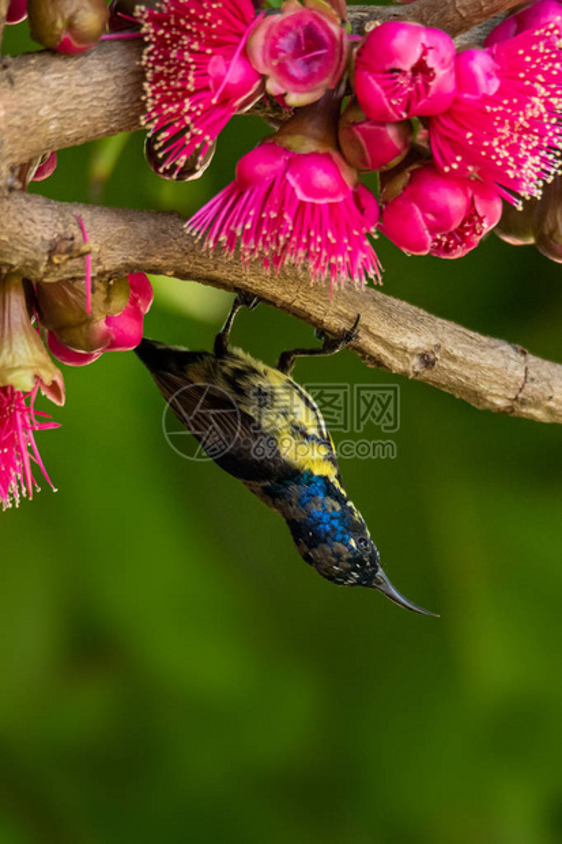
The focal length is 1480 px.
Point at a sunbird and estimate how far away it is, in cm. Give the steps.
Position in the image: (274, 447)
Edges: (154, 341), (423, 613)
Apparent size = √((423 - 154)² + (613 - 341)²) = 383 px
Real size ≈ 9.4 cm
Distance from the camera = focal length × real size / apparent size = 1480 × 9.4 / 383 = 36.3 cm
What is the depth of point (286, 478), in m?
0.367
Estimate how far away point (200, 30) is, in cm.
24.1
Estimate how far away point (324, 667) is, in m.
0.401
